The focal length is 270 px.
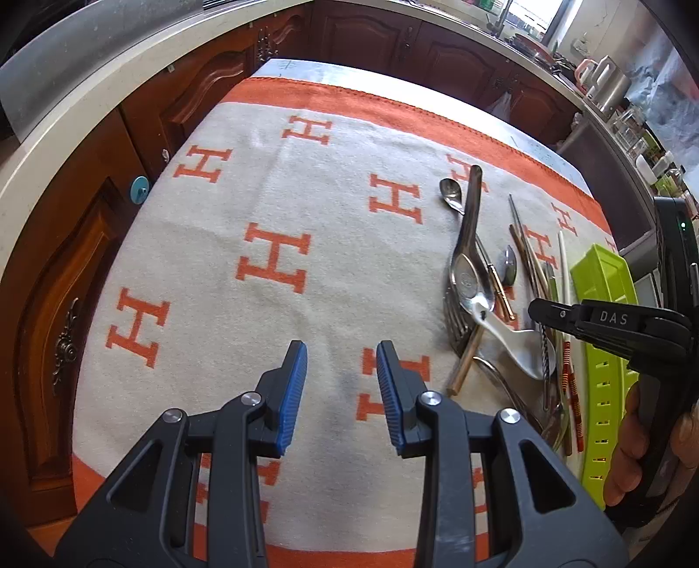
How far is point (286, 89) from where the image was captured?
0.27 meters

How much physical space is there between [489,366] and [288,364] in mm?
144

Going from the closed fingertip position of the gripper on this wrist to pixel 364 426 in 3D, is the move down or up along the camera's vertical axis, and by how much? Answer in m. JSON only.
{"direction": "down", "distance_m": 0.054}

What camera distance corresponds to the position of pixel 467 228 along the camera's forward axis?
0.20m

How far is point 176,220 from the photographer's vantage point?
17.3 cm

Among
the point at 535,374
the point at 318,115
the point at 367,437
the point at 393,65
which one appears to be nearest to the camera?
the point at 367,437

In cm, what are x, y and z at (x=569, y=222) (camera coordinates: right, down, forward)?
(32.0, -7.3, 27.2)

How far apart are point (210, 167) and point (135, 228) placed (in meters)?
0.08

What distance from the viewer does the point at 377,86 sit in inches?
12.58

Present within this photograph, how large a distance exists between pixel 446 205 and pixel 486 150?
152 mm

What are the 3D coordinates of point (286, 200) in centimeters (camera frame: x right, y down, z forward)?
(-4.3, -5.6, 19.6)

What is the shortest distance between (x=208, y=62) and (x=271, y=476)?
499 mm

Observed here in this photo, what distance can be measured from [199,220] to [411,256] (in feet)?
0.53

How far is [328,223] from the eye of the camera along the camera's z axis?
0.19m

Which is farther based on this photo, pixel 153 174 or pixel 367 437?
pixel 153 174

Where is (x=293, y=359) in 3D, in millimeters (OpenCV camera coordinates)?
(-20, 35, 105)

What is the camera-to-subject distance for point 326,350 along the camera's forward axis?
0.15 metres

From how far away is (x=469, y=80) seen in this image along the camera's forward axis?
704 mm

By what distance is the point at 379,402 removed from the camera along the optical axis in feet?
0.48

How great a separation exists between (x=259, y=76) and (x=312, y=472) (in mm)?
439

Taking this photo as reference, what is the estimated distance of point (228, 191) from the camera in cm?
19.2

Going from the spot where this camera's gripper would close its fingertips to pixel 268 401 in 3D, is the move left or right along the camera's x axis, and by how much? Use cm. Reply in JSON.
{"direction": "left", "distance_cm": 2.4}

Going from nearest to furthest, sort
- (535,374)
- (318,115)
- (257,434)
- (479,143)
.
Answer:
1. (257,434)
2. (535,374)
3. (318,115)
4. (479,143)

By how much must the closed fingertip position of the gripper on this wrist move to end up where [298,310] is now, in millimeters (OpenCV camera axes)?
(-27, -13, 32)

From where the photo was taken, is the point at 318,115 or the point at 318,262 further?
the point at 318,115

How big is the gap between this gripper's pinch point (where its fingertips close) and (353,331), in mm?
33

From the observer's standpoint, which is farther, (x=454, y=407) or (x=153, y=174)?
(x=153, y=174)
